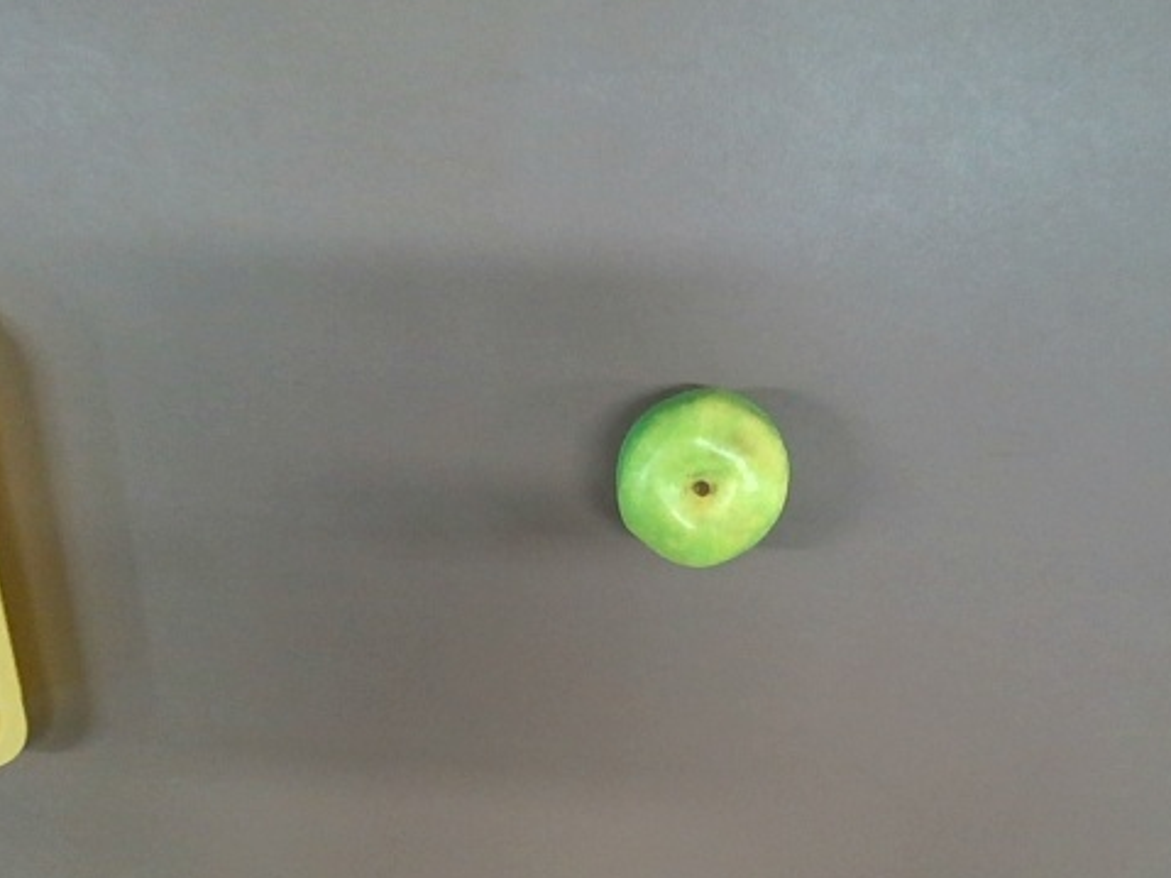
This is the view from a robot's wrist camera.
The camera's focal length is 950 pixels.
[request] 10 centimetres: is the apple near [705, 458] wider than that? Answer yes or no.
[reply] No.
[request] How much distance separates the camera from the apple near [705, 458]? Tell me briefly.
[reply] That's 41.3 centimetres.
